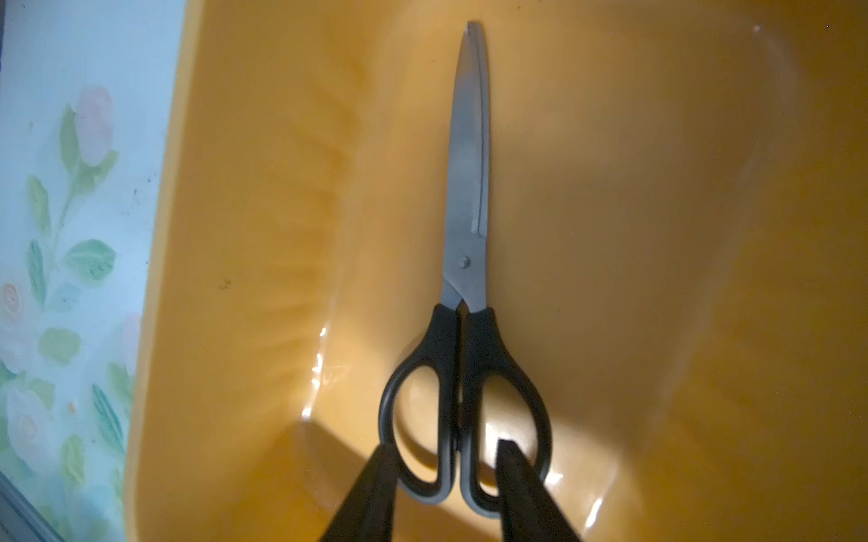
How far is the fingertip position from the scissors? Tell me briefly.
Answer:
The Euclidean distance from the gripper fingertips to the scissors is 3.4 centimetres.
